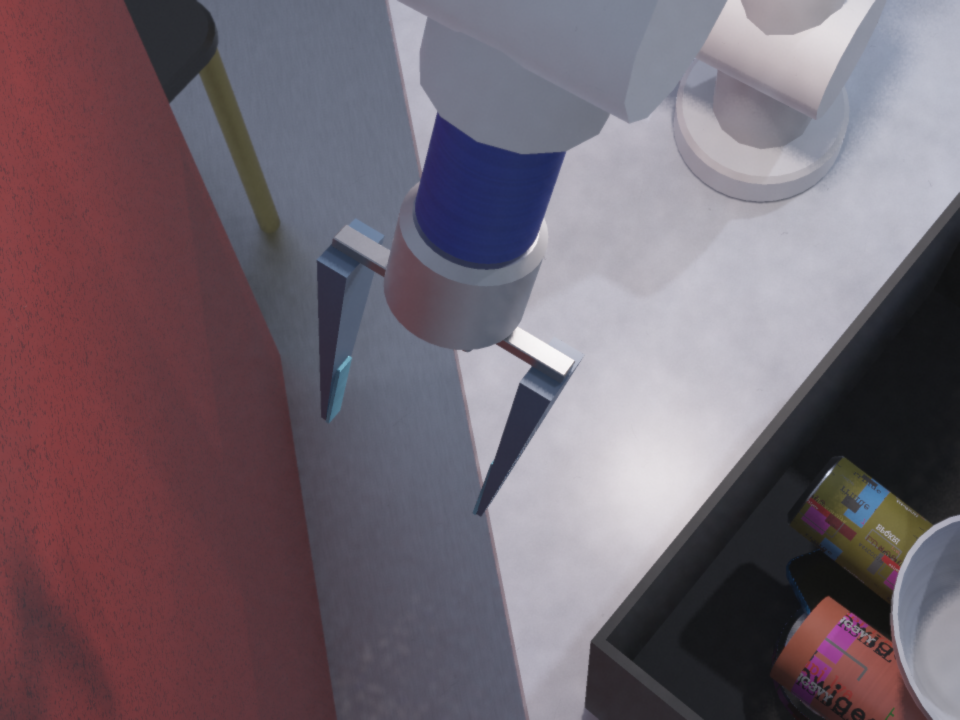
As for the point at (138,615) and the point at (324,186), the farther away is the point at (324,186).
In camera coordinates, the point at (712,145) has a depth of 1.16 metres.
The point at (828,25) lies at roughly 1.02 metres from the camera.
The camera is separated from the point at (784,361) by 1.14 metres.
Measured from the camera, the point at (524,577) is 1.10 metres away.
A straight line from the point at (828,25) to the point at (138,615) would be 0.54 metres long.
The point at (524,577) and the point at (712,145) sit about 0.33 metres from each other.
